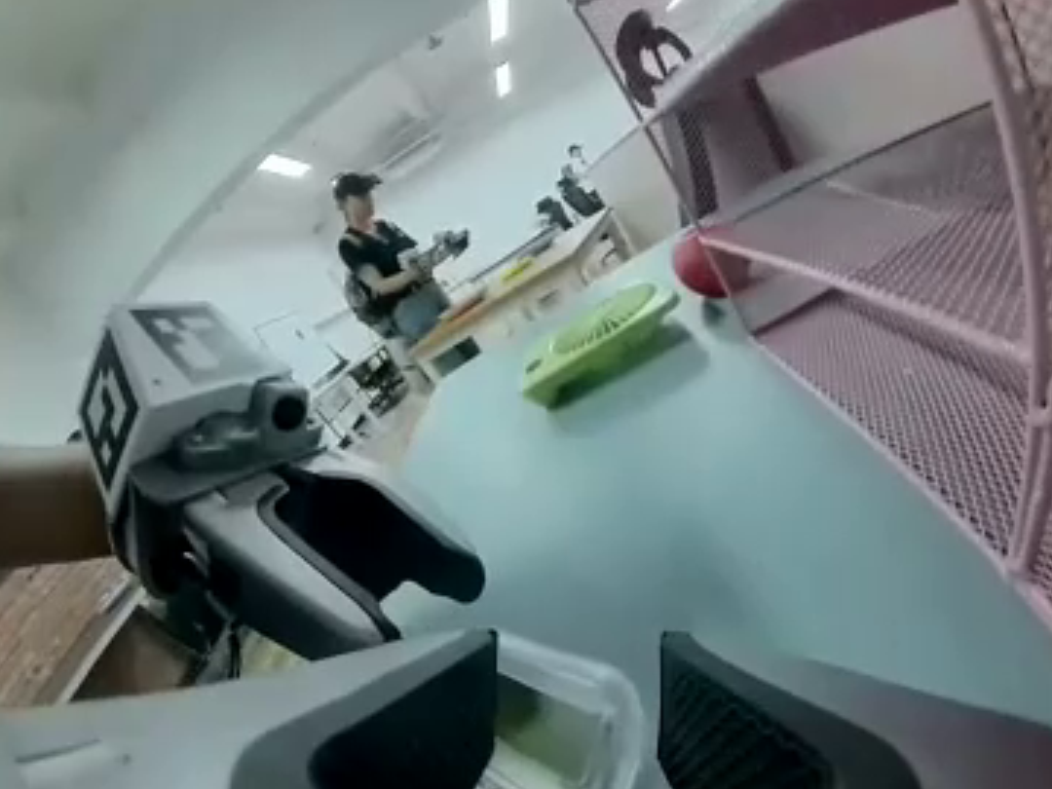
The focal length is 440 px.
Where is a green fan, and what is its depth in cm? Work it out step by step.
Location: (612, 337)
Edge pixels: (523, 392), (677, 295)
Size in pixels = sqrt((677 - 523)^2 + (392 - 295)^2) = 182 px
Real size ≈ 15.6 cm
Distance from the camera = focal length * real size / size in pixels = 440 * 15.6 / 182 = 37.7 cm
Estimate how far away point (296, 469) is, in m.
0.184
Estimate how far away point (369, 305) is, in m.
2.068
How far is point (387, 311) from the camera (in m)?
2.111
